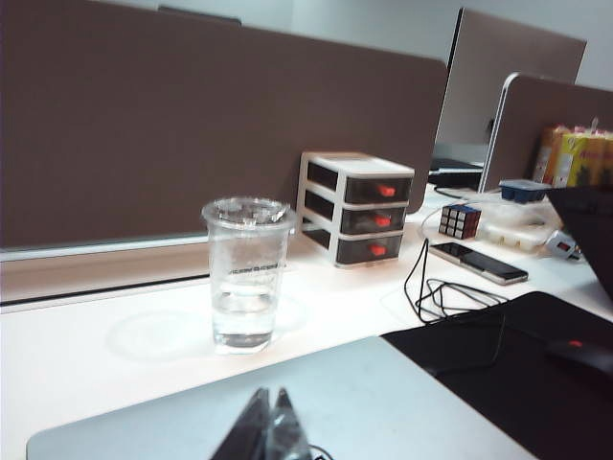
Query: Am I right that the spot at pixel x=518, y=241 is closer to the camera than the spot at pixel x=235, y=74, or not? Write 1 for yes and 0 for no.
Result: 0
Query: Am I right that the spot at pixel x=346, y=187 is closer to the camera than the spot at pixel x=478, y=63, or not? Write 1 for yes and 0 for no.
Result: 1
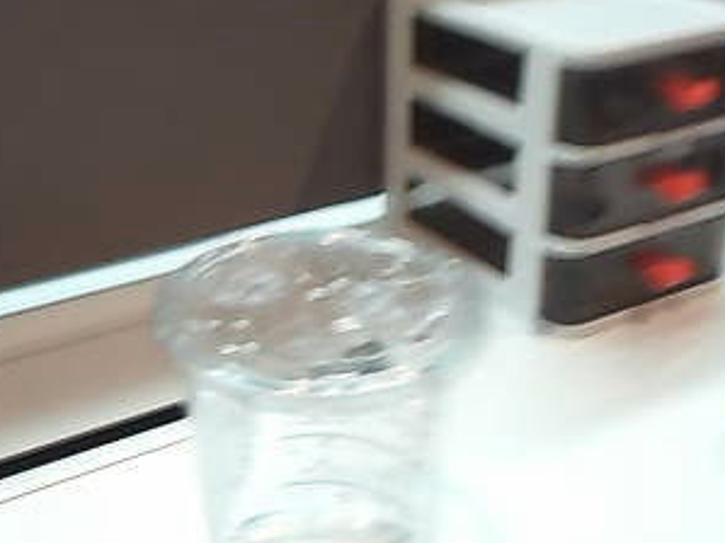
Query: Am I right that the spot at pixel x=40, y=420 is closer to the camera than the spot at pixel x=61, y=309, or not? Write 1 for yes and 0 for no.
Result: 1
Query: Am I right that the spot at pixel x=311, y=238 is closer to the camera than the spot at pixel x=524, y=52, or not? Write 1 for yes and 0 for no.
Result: 1
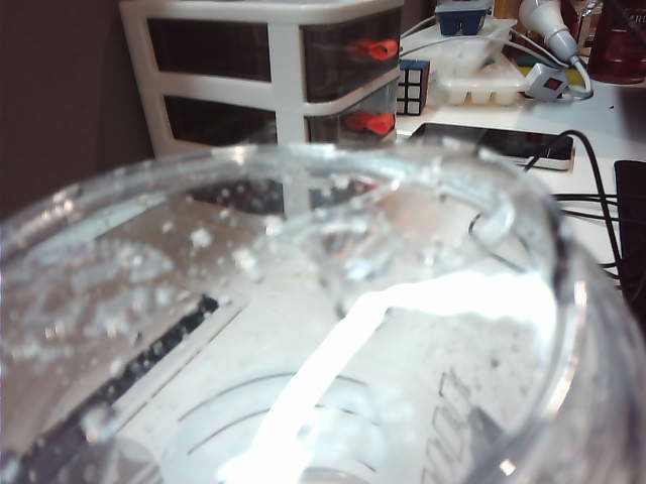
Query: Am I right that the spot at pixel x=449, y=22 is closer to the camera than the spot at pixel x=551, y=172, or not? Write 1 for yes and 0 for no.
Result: 0
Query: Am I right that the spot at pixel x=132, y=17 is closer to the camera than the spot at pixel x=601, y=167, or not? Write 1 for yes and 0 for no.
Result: 1
